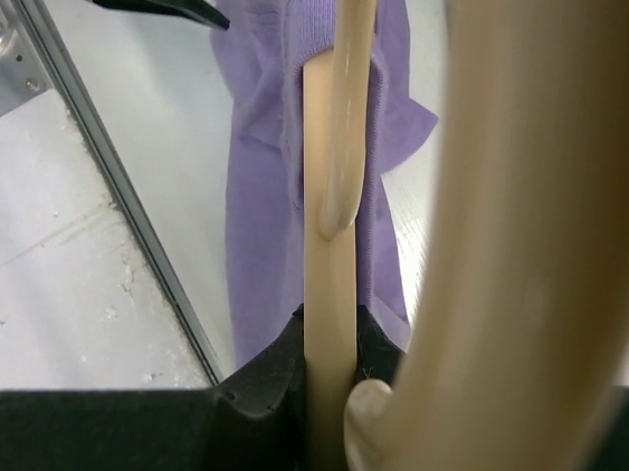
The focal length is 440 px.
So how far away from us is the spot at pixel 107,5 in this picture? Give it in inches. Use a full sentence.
The spot at pixel 107,5 has a depth from the camera of 10.4 in.
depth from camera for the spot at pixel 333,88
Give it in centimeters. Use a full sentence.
The camera is separated from the spot at pixel 333,88 by 9.9 cm.
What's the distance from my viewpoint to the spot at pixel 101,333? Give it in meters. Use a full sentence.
The distance from the camera to the spot at pixel 101,333 is 0.413 m.
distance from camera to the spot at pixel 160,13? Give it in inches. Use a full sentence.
Along the camera's viewing axis, the spot at pixel 160,13 is 10.8 in out.
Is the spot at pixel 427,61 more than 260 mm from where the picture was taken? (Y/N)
Y
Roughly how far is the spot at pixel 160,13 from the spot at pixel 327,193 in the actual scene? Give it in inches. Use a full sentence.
The real-world distance between the spot at pixel 160,13 and the spot at pixel 327,193 is approximately 9.4 in.
